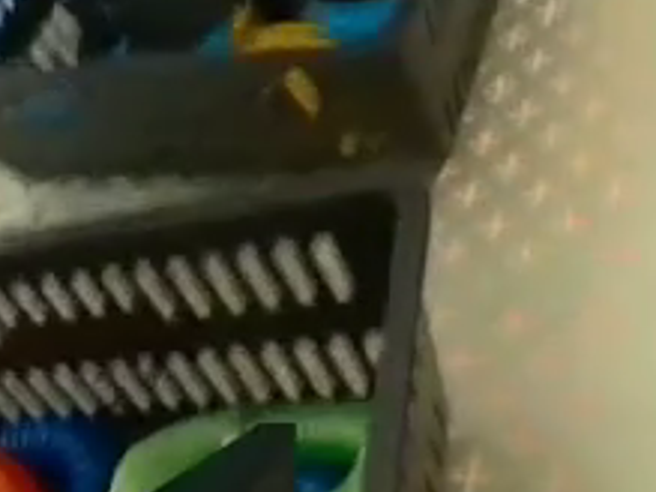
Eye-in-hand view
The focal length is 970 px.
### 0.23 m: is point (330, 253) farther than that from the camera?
no

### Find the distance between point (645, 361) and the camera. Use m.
0.169 m

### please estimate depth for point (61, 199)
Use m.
0.273 m

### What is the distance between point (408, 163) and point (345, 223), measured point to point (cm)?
6.4 cm

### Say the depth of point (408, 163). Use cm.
21.9 cm

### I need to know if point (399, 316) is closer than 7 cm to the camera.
no

